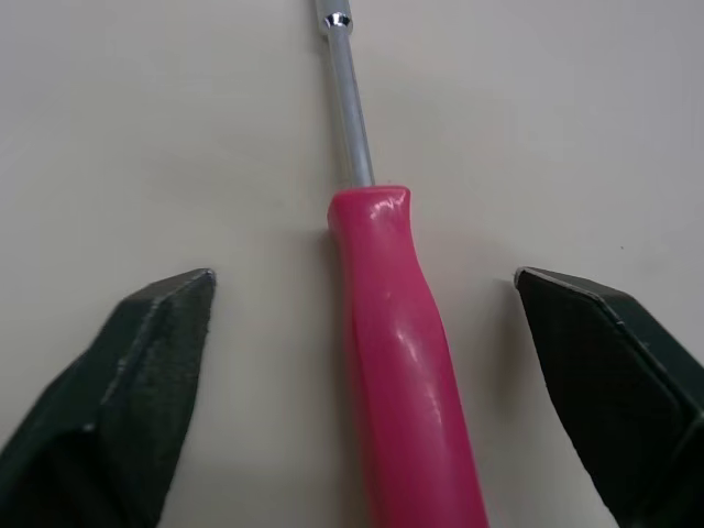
Depth reading at the screwdriver near (404, 369)? 80 millimetres.
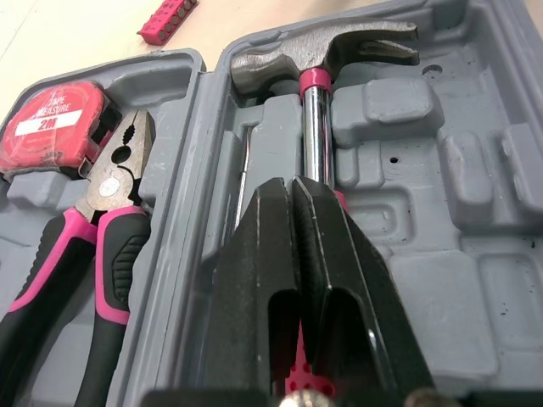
Depth reading at the hammer near (322, 55)? 130 millimetres.
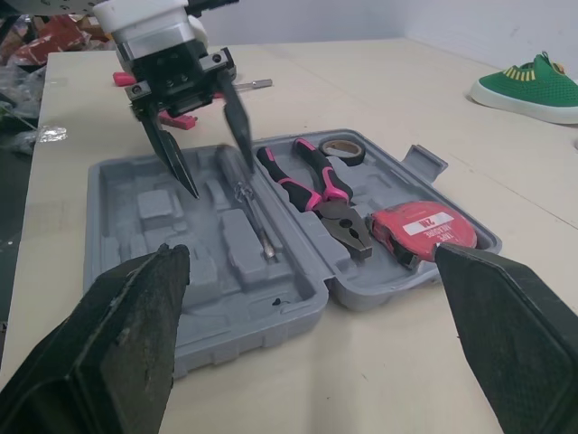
Depth reading at pixel (532, 84)? 507 millimetres.
